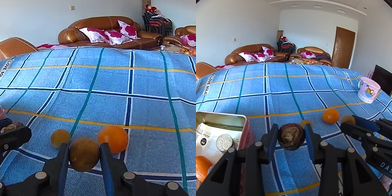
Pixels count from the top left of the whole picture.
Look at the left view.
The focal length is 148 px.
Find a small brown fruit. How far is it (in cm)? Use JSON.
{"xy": [60, 137], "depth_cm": 18.7}
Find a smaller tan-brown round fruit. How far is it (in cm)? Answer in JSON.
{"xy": [84, 156], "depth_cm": 10.7}
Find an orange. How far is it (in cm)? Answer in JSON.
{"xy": [114, 138], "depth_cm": 16.8}
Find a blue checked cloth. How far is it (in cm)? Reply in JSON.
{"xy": [153, 107], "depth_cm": 23.2}
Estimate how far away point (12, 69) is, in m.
0.41
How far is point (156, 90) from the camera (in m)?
0.26
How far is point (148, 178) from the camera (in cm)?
13.7
